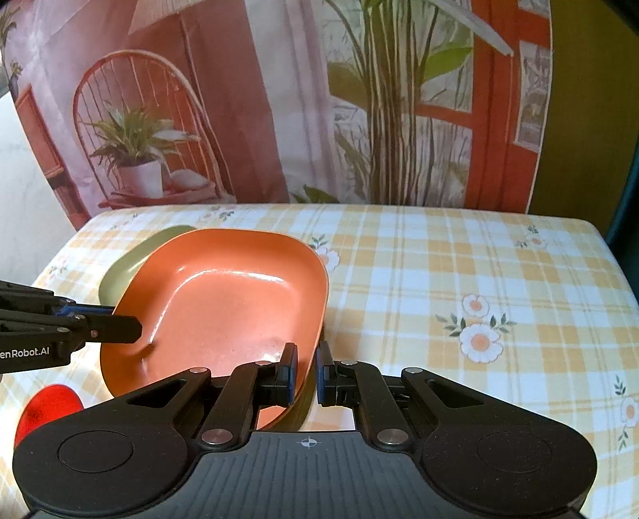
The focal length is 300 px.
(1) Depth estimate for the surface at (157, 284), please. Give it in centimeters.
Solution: 20.7
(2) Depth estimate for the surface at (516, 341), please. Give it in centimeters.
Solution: 20.7
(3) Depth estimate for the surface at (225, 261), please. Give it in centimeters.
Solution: 22.2
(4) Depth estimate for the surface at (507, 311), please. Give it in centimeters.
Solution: 22.9
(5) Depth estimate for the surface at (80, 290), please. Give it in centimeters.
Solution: 35.6
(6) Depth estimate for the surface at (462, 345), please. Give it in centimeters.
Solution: 21.8
